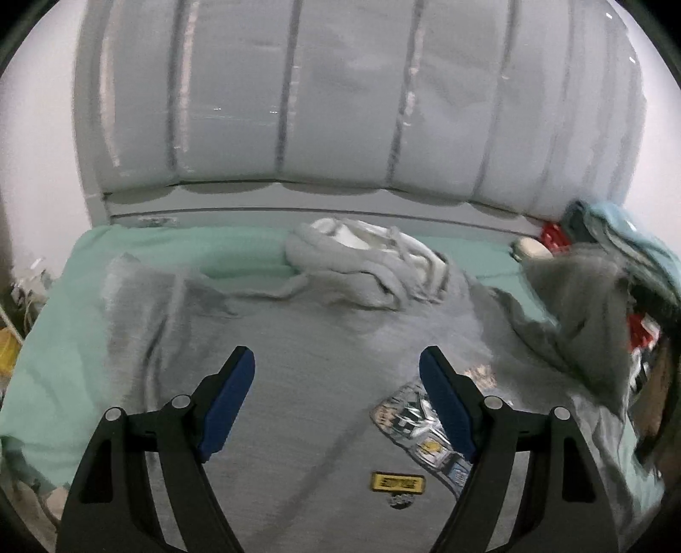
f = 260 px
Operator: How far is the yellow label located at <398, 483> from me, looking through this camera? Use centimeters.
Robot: 17.1 centimeters
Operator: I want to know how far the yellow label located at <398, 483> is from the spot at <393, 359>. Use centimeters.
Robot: 13.9 centimeters
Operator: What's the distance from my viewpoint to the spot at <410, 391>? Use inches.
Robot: 9.8 inches
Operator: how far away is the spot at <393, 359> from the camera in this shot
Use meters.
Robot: 0.277 meters
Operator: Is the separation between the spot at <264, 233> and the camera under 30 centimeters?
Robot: No
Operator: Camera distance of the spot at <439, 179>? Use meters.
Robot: 0.399 meters
